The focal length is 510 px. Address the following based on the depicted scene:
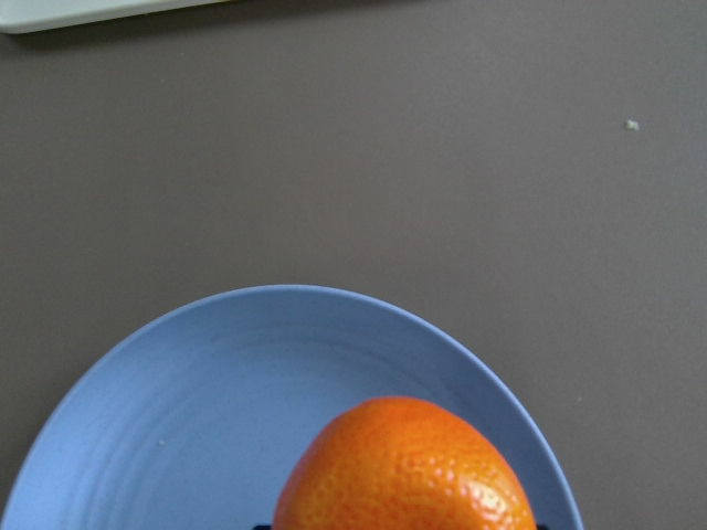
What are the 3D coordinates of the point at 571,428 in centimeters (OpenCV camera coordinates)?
(9.4, 7.2, 22.2)

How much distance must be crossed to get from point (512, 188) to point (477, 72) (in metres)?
0.066

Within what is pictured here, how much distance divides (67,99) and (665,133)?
314 millimetres

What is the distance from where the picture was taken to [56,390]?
246 mm

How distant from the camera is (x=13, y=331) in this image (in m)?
0.254

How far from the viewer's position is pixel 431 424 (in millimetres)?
137

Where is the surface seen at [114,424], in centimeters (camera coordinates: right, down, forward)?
(-10.4, 7.0, 22.2)

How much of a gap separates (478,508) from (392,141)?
184mm

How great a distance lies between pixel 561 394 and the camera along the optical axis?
0.226m

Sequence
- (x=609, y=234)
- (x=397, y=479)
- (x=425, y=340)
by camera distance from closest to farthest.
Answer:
(x=397, y=479), (x=425, y=340), (x=609, y=234)

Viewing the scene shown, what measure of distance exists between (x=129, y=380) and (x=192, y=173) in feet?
0.354

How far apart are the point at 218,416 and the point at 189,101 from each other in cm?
16.6

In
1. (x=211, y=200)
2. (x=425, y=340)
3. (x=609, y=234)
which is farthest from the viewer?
(x=211, y=200)

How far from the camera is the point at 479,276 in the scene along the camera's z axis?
0.241m

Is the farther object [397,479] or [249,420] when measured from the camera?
[249,420]

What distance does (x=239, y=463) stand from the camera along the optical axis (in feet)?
0.742

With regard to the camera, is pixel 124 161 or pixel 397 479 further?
pixel 124 161

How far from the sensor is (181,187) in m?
0.265

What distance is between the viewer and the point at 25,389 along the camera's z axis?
0.812 feet

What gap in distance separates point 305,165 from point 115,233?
10.4cm

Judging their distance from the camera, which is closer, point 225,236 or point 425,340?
point 425,340

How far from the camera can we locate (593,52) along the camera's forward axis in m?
0.262

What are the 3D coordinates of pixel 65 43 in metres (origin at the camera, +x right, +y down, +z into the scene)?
(-0.166, -0.126, 0.292)
